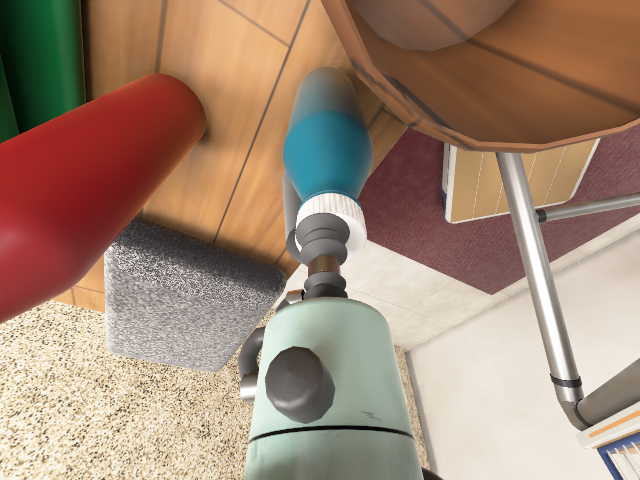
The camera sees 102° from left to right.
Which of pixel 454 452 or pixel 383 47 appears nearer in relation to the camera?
pixel 383 47

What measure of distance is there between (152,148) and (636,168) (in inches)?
72.21

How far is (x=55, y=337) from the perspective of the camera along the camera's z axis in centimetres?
129.5

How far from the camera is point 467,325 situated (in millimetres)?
2084

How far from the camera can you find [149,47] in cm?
25.1

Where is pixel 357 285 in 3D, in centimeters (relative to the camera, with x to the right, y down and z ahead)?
(26.0, 31.6, 180.2)

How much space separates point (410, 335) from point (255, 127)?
239.0 cm

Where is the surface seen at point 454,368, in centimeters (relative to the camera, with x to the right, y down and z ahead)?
(106.0, 101.3, 204.8)

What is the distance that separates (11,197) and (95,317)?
176.0cm

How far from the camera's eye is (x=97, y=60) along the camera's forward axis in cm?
25.9

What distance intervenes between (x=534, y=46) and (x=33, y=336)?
1972 mm

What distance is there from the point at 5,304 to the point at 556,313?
0.89 meters

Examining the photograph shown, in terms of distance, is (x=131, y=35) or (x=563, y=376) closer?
(x=131, y=35)

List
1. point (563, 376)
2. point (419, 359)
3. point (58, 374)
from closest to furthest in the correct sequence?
point (563, 376)
point (58, 374)
point (419, 359)

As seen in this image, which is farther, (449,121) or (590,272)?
(590,272)

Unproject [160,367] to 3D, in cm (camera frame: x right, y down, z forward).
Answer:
(-87.7, 70.1, 142.9)

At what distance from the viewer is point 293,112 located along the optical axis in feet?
0.66

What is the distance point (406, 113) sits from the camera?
11.6 cm

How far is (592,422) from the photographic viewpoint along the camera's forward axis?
0.55 metres

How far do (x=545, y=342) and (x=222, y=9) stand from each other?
2.949 ft

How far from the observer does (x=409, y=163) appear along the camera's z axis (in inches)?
45.50

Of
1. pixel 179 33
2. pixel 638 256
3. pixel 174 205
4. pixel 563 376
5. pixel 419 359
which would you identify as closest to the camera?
pixel 179 33

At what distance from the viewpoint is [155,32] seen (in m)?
0.24
